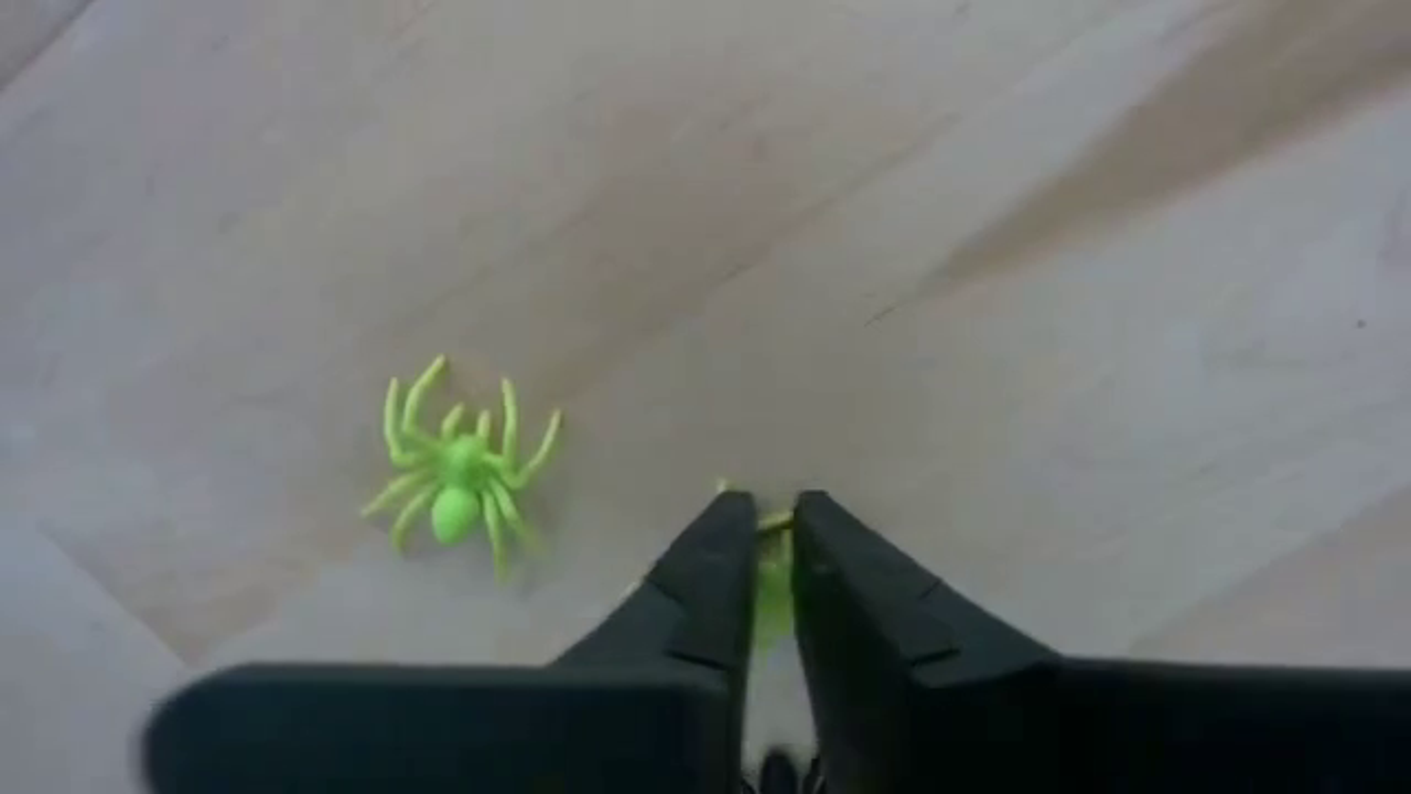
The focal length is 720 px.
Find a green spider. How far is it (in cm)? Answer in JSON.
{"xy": [464, 477], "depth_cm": 10.5}
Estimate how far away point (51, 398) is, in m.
0.101
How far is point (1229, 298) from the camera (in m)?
0.100
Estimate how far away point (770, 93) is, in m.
0.092
